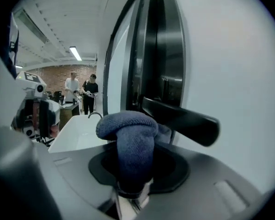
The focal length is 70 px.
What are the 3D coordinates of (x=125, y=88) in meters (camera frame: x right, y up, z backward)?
(-0.037, 0.064, -0.199)

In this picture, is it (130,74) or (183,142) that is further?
(130,74)

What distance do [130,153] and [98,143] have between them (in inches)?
57.27

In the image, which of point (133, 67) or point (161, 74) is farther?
point (133, 67)

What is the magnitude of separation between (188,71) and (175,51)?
5.1 centimetres

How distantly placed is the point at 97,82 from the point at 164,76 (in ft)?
8.702

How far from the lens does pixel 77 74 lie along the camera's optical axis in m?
2.506

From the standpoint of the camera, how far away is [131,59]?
16.7 centimetres

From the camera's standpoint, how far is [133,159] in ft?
0.226

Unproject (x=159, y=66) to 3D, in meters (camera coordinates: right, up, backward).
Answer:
(0.050, 0.097, -0.134)

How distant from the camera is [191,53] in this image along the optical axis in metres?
0.080

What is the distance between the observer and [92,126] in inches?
57.54

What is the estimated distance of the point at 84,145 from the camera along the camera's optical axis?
3.561ft

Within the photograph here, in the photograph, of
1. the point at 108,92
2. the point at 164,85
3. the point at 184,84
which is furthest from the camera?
the point at 108,92

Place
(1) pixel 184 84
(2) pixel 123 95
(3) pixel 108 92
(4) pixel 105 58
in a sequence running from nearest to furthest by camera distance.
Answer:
(1) pixel 184 84 < (2) pixel 123 95 < (3) pixel 108 92 < (4) pixel 105 58

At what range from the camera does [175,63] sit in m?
0.106

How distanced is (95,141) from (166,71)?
160.5cm

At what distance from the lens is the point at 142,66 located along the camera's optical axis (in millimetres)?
143

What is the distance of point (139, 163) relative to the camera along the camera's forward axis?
0.229 feet

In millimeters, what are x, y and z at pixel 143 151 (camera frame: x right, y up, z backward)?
(6, -46, -70)

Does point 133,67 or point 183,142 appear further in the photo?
point 133,67

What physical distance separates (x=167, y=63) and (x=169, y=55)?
0.019m

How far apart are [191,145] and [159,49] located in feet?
0.715
